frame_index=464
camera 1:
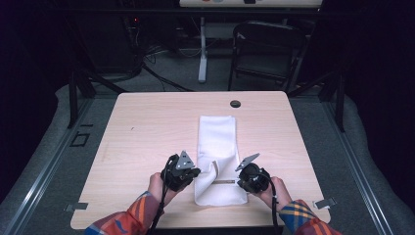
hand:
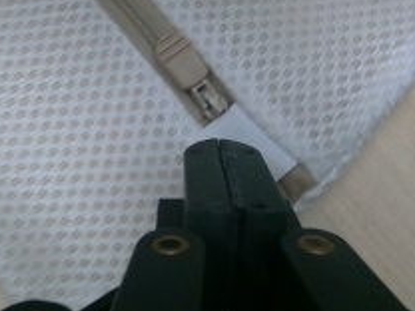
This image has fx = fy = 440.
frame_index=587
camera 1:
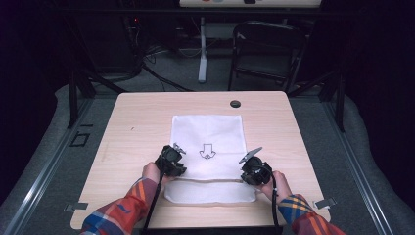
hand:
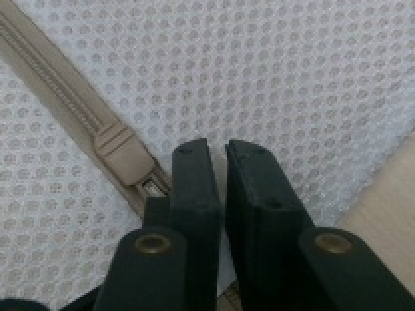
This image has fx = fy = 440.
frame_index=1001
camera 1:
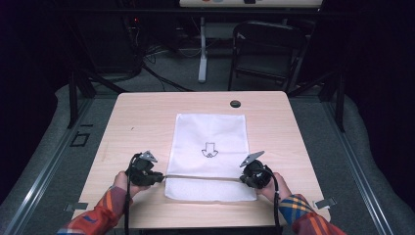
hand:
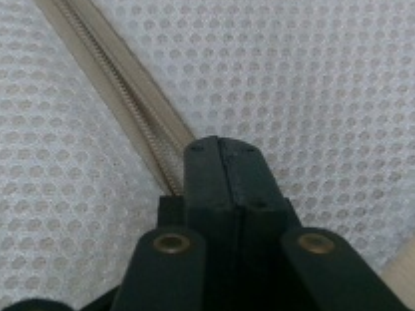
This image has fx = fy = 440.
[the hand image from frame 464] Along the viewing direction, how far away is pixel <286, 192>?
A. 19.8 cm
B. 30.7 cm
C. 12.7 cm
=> C. 12.7 cm
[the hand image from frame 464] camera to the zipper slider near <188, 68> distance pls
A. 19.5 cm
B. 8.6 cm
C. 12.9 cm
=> C. 12.9 cm
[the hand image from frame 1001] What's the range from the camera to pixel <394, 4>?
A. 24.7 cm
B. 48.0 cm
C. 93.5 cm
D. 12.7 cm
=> D. 12.7 cm
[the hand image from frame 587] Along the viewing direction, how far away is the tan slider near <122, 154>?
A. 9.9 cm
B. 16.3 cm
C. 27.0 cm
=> A. 9.9 cm
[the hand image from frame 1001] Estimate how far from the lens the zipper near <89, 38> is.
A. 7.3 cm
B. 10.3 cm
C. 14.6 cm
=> B. 10.3 cm
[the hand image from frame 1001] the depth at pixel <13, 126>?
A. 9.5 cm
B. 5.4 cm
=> A. 9.5 cm
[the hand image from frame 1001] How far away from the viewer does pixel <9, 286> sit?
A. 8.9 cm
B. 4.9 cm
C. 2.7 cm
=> A. 8.9 cm
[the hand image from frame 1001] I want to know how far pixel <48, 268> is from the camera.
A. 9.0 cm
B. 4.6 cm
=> A. 9.0 cm
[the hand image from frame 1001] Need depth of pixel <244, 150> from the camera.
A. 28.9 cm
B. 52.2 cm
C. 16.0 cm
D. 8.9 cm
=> D. 8.9 cm
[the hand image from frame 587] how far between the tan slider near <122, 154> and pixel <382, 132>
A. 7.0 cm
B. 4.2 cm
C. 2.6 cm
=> A. 7.0 cm
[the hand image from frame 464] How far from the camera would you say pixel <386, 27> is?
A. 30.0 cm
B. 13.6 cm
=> B. 13.6 cm
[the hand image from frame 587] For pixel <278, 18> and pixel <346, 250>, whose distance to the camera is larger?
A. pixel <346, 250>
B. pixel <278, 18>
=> B. pixel <278, 18>
